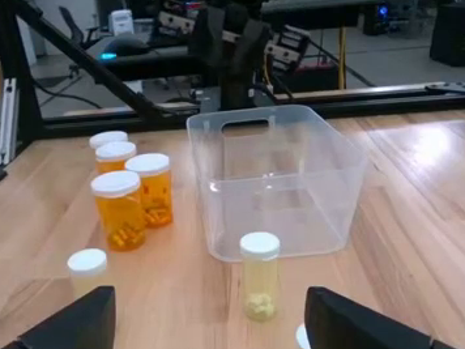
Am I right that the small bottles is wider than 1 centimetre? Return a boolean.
true

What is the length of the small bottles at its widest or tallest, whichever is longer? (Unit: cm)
Roughly 6.2 centimetres at its longest.

